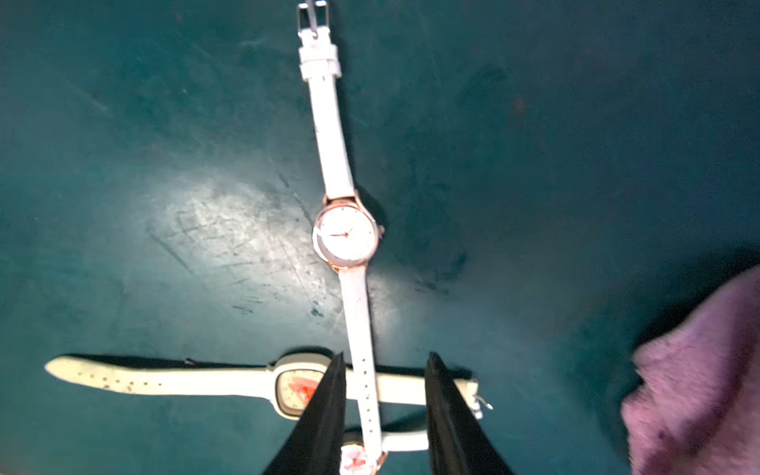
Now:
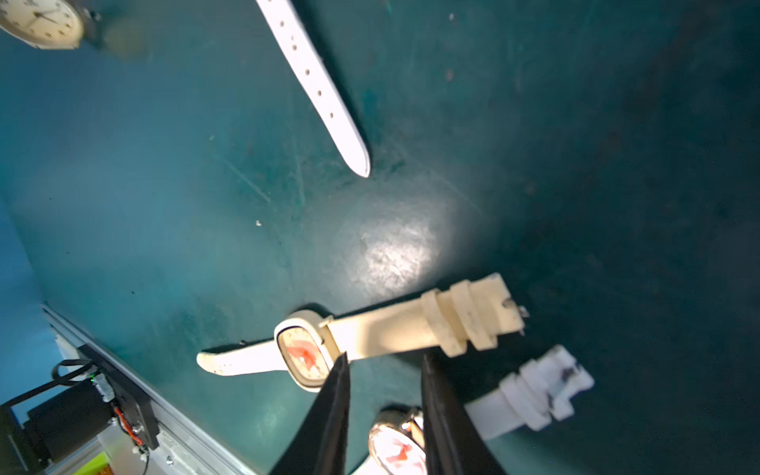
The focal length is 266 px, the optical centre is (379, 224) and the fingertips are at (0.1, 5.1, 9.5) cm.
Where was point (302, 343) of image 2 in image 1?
[304, 381]
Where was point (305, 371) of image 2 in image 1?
[296, 403]
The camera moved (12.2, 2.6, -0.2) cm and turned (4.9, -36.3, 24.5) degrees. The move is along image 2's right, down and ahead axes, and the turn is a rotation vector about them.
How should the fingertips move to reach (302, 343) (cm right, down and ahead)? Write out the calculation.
In image 1: (304, 381)
Lens distortion: small
With the camera's turn undone = (304, 381) rotated by (-4.9, 36.3, -24.5) degrees = (569, 414)
Disparity in x = 569 - 302 = 267 px
Pixels from centre = 569 - 379 = 190 px
Depth = (focal length * move right - pixels from centre * move ahead) / disparity = (266 * 12.2 - 190 * (-0.2)) / 267 = (3245.2 - (-38)) / 267 = 3283.2 / 267 = 12.3 cm
Right of the camera ≈ -3.6 cm
Down from the camera ≈ 5.1 cm
Offset = (right, down, depth) - fingertips = (-3.6, 5.1, 12.3) - (0.1, 5.1, 9.5) = (-3.7, 0.0, 2.8) cm
Is that point where the fingertips would close? no
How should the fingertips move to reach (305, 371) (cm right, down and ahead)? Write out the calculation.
In image 1: (296, 403)
Lens distortion: small
With the camera's turn undone = (296, 403) rotated by (-4.9, 36.3, -24.5) degrees = (571, 442)
Disparity in x = 571 - 305 = 266 px
Pixels from centre = 571 - 379 = 192 px
Depth = (focal length * move right - pixels from centre * move ahead) / disparity = (266 * 12.2 - 192 * (-0.2)) / 266 = (3245.2 - (-38.4)) / 266 = 3283.6 / 266 = 12.3 cm
Right of the camera ≈ -3.5 cm
Down from the camera ≈ 6.3 cm
Offset = (right, down, depth) - fingertips = (-3.5, 6.3, 12.3) - (0.1, 5.1, 9.5) = (-3.6, 1.2, 2.8) cm
Is that point where the fingertips would close? no
